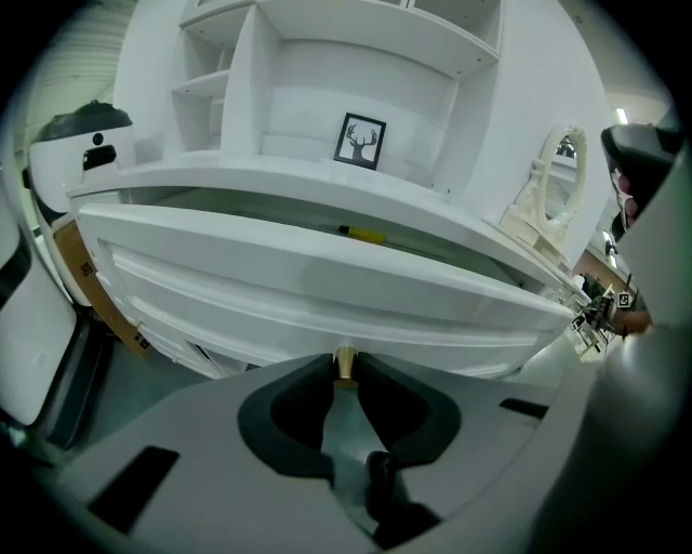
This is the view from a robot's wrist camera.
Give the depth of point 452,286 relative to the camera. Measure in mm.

93

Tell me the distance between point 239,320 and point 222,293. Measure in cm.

2.3

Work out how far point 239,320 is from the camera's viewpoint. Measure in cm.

10.2

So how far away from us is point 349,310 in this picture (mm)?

103

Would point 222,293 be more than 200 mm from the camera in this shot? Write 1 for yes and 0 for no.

0

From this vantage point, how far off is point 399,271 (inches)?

3.5

